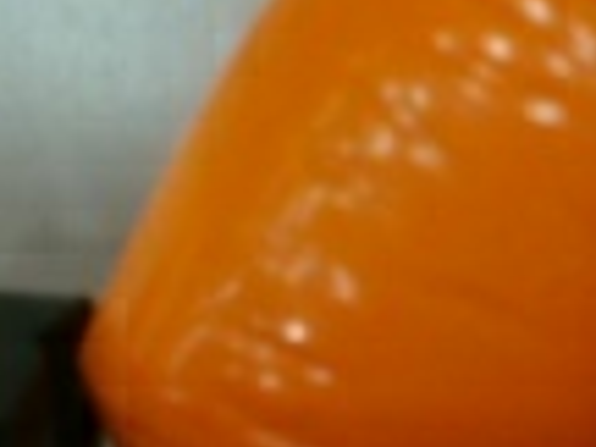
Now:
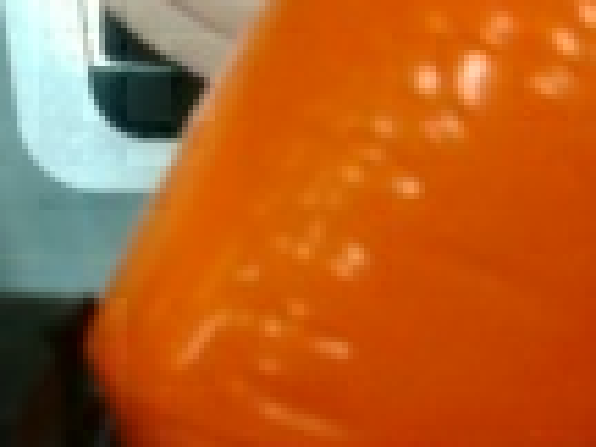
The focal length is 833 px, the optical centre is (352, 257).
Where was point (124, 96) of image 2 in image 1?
out of view
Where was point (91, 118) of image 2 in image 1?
out of view
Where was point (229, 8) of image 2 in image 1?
out of view
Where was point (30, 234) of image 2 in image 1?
out of view
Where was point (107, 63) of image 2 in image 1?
out of view
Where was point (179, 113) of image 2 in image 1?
out of view
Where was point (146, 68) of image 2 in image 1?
out of view
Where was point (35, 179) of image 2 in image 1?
out of view
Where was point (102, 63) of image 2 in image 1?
out of view
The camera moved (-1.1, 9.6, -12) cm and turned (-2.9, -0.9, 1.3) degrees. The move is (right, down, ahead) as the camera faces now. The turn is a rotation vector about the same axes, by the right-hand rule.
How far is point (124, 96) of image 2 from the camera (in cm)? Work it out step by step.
Same point in image 1: out of view, so can't triangulate
Estimated depth ≈ 22.2 cm
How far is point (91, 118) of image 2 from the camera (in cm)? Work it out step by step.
Same point in image 1: out of view, so can't triangulate
Estimated depth ≈ 22.3 cm
